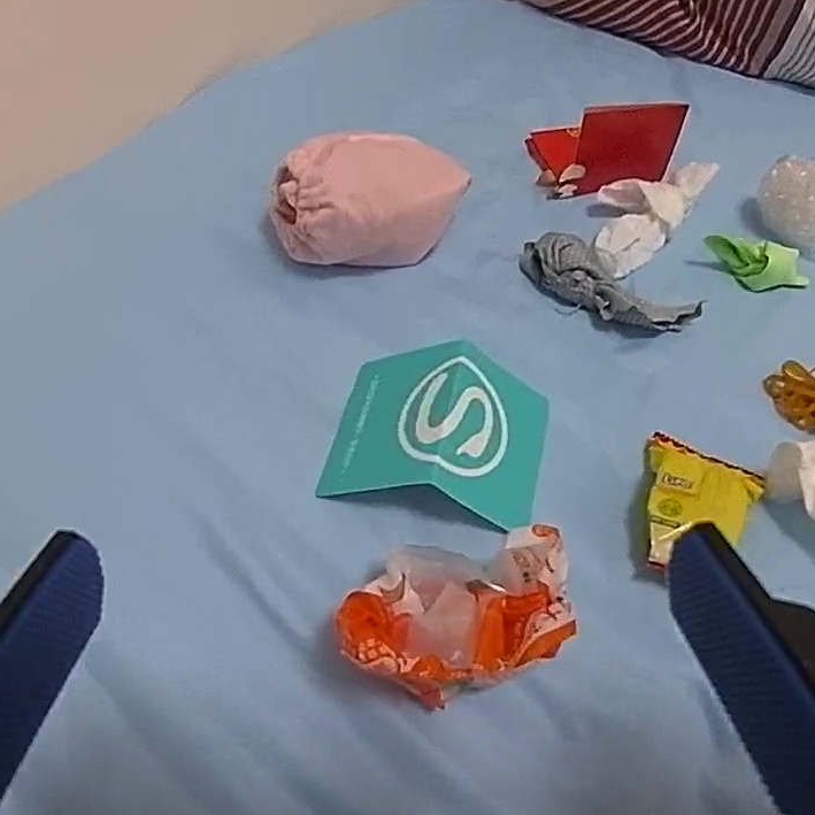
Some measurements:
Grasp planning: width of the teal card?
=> 10.7cm.
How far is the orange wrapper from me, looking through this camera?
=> 25.0cm.
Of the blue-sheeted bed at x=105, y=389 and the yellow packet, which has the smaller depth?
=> The yellow packet.
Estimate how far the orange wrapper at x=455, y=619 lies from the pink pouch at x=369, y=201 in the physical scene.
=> 25.1cm.
